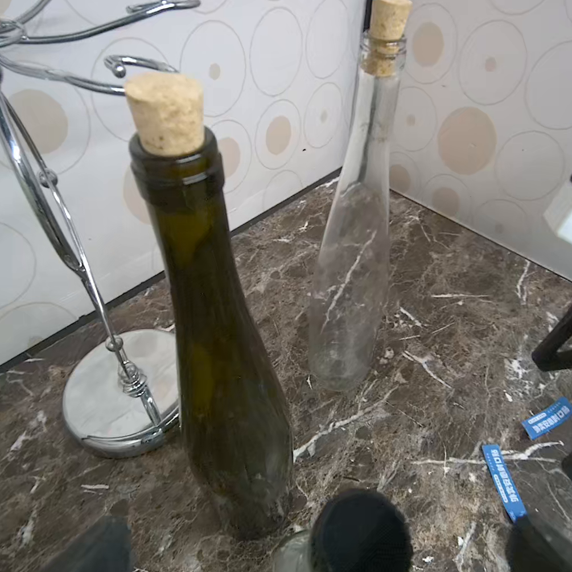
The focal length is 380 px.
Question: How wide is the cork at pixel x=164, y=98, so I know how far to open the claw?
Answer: roughly 20 mm

